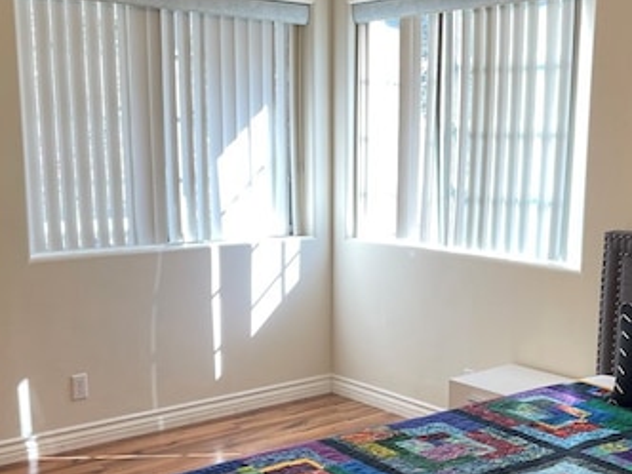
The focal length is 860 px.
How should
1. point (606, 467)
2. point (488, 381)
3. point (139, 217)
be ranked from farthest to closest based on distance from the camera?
point (139, 217) > point (488, 381) > point (606, 467)

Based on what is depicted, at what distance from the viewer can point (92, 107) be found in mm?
4265

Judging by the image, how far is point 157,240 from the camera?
4510 millimetres

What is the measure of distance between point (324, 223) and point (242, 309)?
736 millimetres

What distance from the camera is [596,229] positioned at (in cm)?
367

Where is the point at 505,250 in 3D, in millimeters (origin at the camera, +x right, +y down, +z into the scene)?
(931, 66, 4198)

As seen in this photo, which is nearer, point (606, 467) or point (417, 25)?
point (606, 467)

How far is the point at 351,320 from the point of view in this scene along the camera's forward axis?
5.05 meters

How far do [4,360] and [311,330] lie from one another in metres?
1.77

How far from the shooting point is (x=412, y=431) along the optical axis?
9.20 feet

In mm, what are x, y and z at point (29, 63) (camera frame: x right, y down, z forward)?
(-1300, -783, 4087)

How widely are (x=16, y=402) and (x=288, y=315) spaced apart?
1.58 meters

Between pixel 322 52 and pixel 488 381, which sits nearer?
pixel 488 381

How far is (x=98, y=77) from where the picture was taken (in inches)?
169

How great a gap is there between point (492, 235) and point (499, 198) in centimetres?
19

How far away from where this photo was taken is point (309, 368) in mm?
5116

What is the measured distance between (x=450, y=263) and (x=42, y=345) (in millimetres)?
2028

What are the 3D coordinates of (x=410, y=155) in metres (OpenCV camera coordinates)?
(0.51, -0.44, 4.69)

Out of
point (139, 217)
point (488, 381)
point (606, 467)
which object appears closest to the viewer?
point (606, 467)

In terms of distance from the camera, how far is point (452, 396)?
3.85 meters

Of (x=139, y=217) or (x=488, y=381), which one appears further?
(x=139, y=217)

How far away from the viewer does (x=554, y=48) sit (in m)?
3.88

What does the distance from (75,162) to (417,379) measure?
6.82 ft
